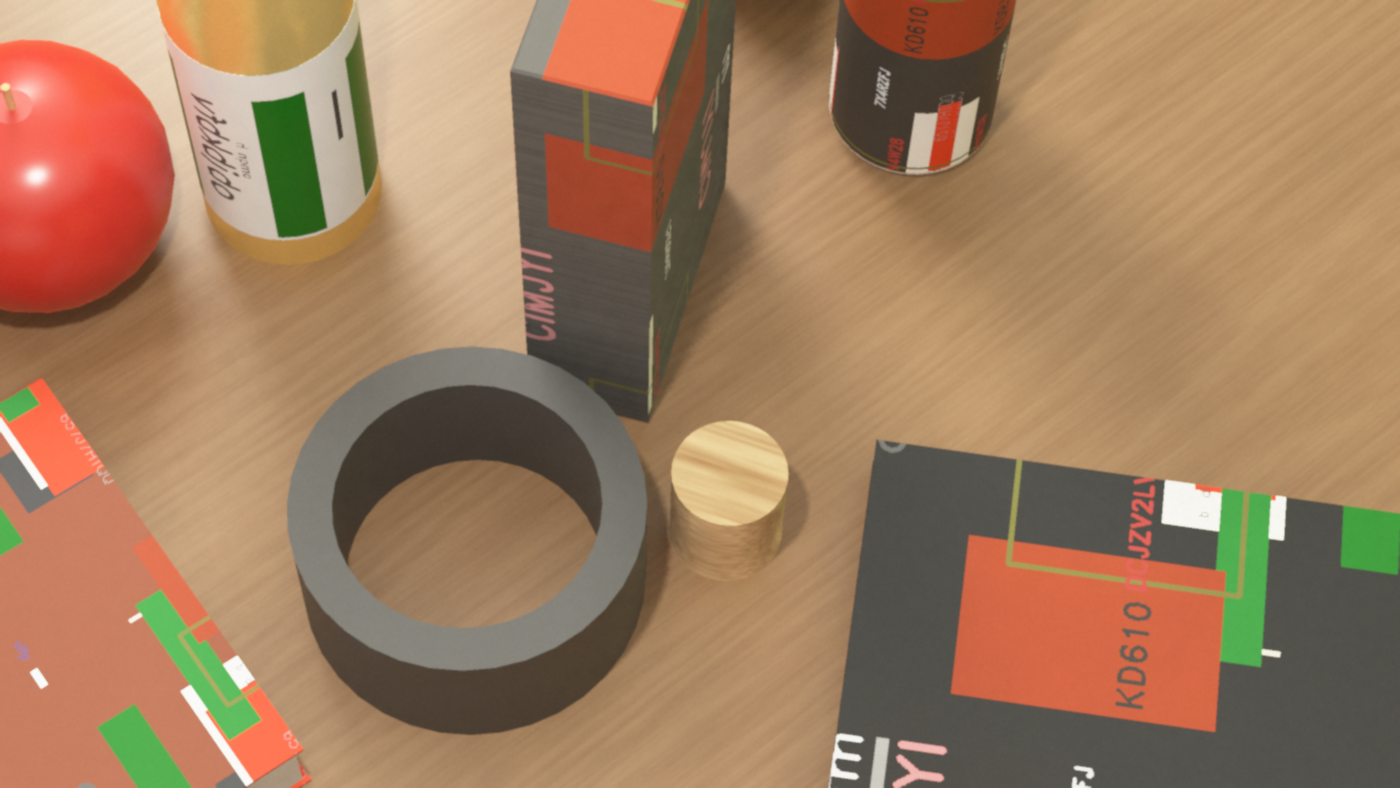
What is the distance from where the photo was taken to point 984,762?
82.6 centimetres

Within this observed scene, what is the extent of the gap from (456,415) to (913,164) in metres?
0.174

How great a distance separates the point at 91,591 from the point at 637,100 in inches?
8.89

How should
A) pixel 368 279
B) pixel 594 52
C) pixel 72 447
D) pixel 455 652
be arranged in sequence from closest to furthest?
pixel 594 52 → pixel 455 652 → pixel 72 447 → pixel 368 279

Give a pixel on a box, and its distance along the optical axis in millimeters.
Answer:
[618,180], 774 millimeters

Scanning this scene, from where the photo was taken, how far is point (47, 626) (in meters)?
0.829

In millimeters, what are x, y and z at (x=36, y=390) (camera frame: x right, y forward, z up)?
(-196, 864, 1)

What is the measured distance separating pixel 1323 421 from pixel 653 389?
206 mm

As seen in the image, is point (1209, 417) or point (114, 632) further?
point (1209, 417)

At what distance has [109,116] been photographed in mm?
858

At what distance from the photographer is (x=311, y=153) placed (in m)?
0.864

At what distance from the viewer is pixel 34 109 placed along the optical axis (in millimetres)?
850

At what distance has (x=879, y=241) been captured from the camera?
3.031ft

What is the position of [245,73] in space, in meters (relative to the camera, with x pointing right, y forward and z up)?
(-0.128, 0.822, 0.090)

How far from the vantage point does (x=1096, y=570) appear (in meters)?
0.855

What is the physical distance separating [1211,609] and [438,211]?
27.1 cm

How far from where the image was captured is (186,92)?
2.782 feet
